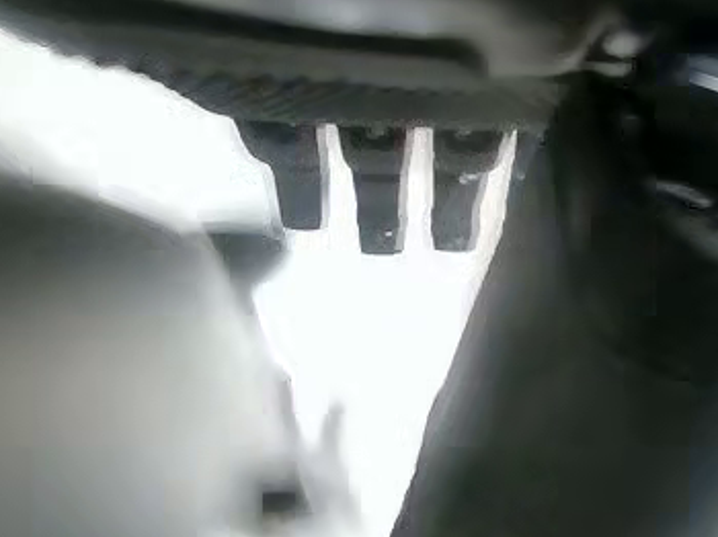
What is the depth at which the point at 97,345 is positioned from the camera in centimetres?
16.1

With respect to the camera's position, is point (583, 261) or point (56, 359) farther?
point (56, 359)

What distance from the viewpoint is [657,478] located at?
2.23 inches

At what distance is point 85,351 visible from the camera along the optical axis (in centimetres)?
15.7

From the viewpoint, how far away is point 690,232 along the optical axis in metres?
0.044

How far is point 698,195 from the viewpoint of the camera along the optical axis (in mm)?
50

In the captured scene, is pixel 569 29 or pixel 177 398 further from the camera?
pixel 177 398

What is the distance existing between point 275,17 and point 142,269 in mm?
126

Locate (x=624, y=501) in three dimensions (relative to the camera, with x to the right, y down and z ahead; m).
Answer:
(0.027, 0.024, 0.060)

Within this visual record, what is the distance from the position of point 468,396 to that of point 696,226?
32 mm

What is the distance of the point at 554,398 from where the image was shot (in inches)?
2.28

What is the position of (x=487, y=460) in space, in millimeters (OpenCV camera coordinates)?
(14, 21, 67)

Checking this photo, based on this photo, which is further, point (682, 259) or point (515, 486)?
point (515, 486)

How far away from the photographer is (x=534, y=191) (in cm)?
6.2

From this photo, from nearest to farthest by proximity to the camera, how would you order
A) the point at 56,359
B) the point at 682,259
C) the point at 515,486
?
the point at 682,259 → the point at 515,486 → the point at 56,359

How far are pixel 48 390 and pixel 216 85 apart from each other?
0.110m

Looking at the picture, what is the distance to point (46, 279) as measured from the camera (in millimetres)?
151

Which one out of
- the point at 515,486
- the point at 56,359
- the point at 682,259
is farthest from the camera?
the point at 56,359

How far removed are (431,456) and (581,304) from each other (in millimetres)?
30

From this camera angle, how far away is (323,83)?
0.065 meters

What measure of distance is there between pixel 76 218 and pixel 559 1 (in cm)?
15.3

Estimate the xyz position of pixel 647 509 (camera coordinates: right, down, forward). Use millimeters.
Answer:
(29, 25, 60)

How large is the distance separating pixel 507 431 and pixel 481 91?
35 mm
